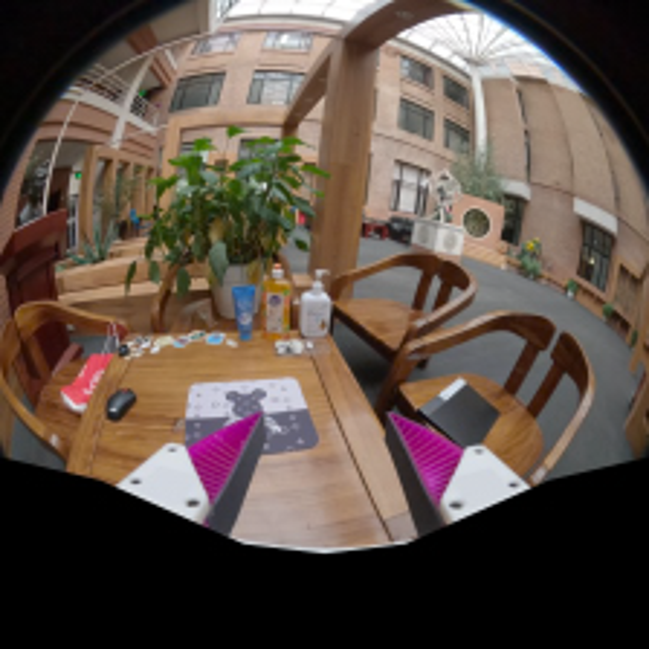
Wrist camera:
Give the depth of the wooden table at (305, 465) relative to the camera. 15.1 in
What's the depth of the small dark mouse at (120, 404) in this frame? 15.0 in
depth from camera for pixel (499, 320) 33.5 in
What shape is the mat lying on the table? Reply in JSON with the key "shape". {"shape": "rectangle with rounded corners"}
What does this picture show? A wide-angle view of a glass-roofed indoor courtyard, with a two-jawed gripper over a wooden table that holds a mat, a computer mouse and some bottles, with wooden chairs around it.
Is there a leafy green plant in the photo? Yes, there is a large leafy green plant in a pot.
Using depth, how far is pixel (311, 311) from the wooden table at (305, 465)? 17.1 in
